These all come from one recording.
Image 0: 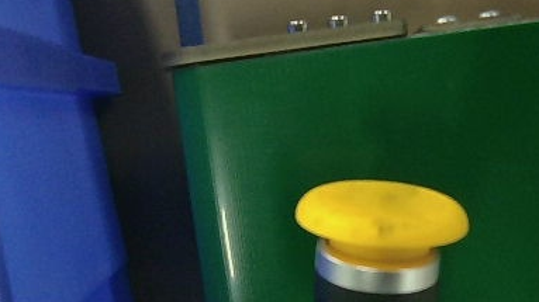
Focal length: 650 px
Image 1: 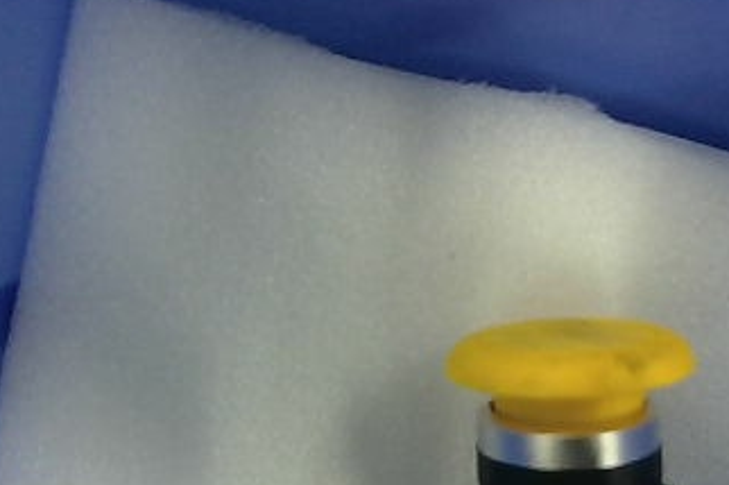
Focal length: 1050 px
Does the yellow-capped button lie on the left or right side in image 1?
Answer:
Right.
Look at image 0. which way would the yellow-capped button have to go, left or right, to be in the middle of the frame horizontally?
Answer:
Left.
